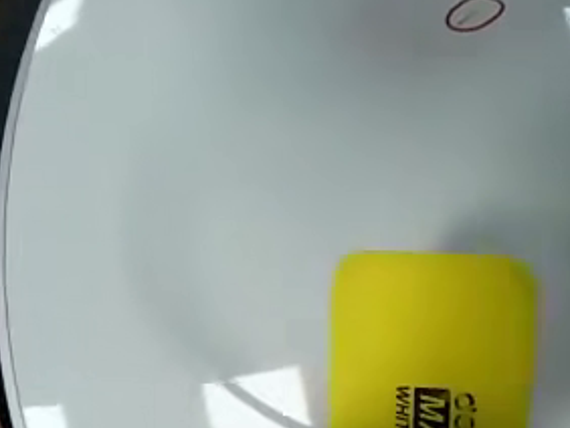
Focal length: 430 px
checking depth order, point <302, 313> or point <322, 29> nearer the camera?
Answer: Point <302, 313> is closer.
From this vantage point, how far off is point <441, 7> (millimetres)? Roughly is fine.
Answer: The depth is 207 mm.
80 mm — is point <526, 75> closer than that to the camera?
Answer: no
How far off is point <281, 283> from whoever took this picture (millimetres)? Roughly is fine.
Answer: Point <281, 283> sits about 196 mm away.
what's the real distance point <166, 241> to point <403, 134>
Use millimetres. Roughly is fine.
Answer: 130 mm or so.
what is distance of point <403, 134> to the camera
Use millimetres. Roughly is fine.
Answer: Maybe 194 mm.
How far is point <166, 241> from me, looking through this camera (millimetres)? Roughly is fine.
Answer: Around 221 mm.
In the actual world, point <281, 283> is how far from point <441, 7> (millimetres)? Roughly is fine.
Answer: I'd say 169 mm.
